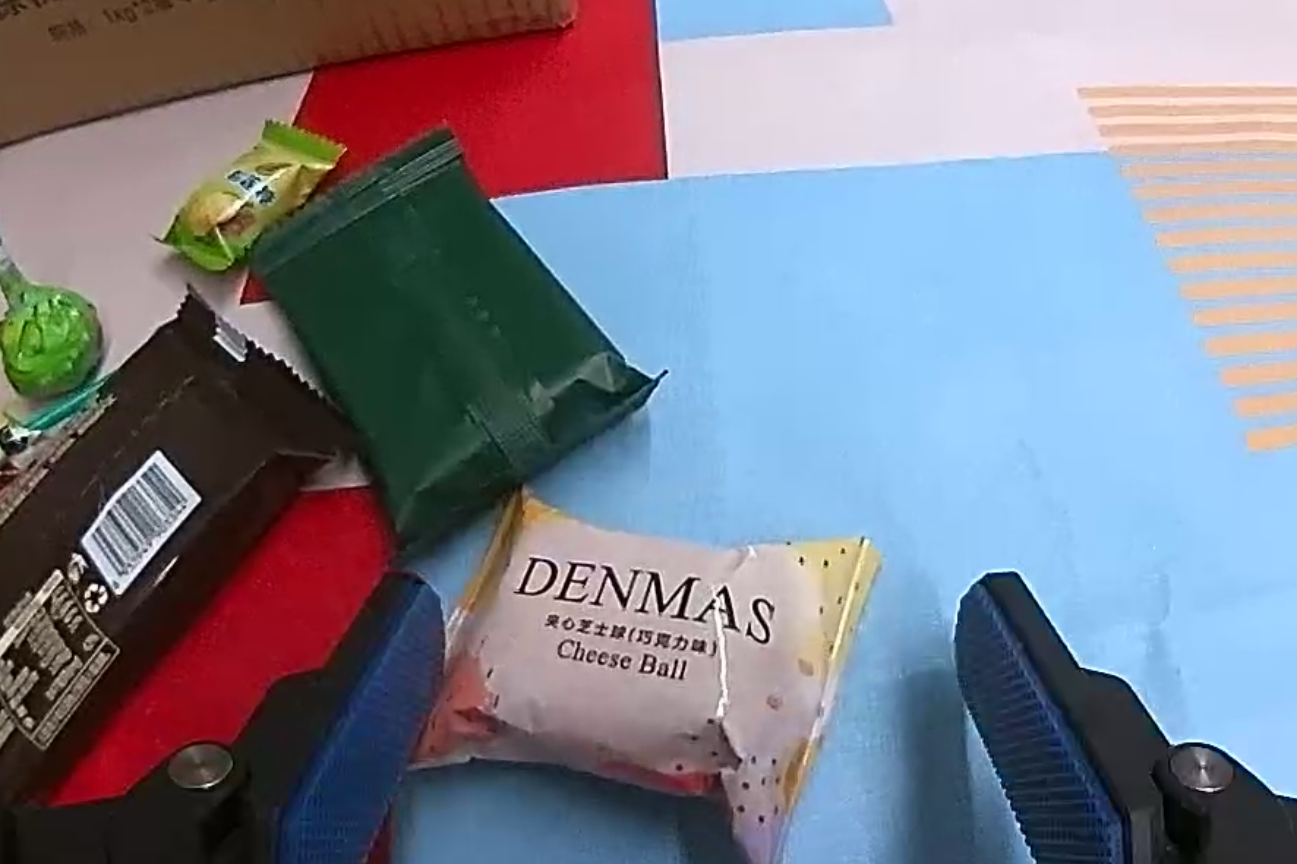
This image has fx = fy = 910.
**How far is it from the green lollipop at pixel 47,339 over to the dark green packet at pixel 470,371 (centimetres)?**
The real-world distance between the green lollipop at pixel 47,339 and the dark green packet at pixel 470,371 is approximately 10.0 cm.

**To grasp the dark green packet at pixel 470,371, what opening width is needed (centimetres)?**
The estimated width of the dark green packet at pixel 470,371 is 4.5 cm.

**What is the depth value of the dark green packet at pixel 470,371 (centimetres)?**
From the viewpoint of this photo, the dark green packet at pixel 470,371 is 15.1 cm away.

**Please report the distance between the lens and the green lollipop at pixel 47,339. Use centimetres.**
Measured from the camera, the green lollipop at pixel 47,339 is 15.6 cm away.

